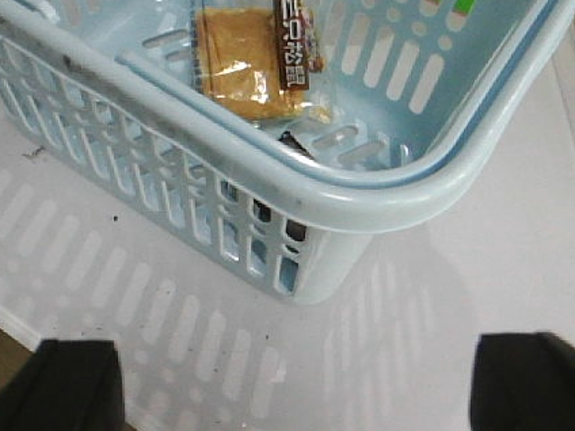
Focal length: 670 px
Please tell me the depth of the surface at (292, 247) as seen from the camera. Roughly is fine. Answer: 36 cm
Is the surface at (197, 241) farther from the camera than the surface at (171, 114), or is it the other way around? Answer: the surface at (197, 241)
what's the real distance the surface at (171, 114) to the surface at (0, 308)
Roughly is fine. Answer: 21 cm
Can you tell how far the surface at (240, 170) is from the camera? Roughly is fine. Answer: 25 cm
